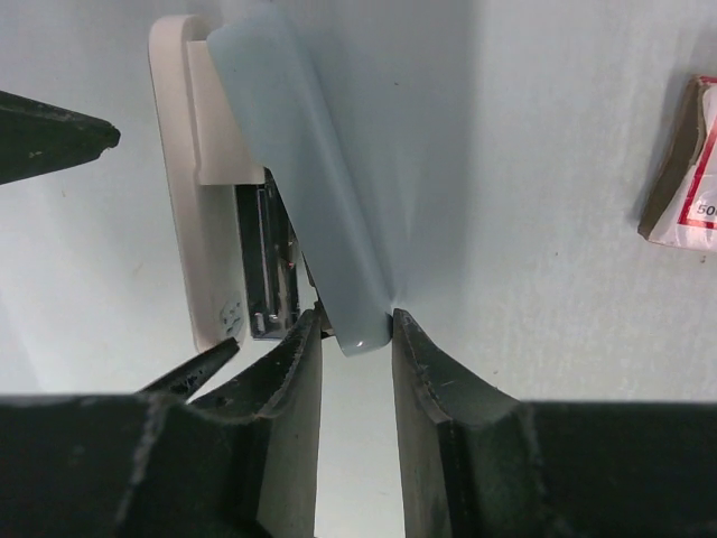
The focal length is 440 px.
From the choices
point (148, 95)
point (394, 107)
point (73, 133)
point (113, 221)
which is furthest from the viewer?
point (113, 221)

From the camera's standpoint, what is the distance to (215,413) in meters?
0.069

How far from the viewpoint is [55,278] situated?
0.216m

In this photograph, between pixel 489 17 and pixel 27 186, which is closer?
pixel 489 17

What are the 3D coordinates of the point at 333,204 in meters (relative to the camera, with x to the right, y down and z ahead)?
(-0.009, -0.020, 0.129)

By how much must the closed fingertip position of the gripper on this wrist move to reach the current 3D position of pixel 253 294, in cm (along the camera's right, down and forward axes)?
(-3.7, -0.9, 0.3)

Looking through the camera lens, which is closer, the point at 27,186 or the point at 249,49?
the point at 249,49

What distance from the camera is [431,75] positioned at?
12.5cm

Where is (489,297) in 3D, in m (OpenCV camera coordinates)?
(0.041, 0.008, 0.144)

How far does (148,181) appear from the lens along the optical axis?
174 mm

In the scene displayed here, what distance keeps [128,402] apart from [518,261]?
12.3 cm

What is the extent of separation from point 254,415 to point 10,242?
224 mm

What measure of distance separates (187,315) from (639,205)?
17.5 cm

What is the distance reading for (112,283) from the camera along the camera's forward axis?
0.203 metres

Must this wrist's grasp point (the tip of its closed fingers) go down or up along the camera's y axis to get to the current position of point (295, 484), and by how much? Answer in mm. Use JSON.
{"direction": "down", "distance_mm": 21}

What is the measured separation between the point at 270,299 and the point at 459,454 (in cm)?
11.3

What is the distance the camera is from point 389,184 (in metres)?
0.141

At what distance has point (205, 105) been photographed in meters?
0.122

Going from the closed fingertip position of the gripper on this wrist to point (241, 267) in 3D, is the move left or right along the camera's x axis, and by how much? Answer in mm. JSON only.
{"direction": "left", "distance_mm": 41}

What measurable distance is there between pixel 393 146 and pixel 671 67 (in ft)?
0.242

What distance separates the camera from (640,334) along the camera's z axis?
132 mm

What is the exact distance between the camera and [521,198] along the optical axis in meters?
0.130

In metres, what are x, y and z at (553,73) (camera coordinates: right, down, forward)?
(0.051, -0.053, 0.115)

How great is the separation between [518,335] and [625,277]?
0.121ft

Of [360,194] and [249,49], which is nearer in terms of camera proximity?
[249,49]

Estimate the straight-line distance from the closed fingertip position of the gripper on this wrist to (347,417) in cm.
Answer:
5.6

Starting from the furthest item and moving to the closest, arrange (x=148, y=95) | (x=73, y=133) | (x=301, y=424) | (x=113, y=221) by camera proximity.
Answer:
(x=113, y=221) > (x=148, y=95) > (x=73, y=133) > (x=301, y=424)
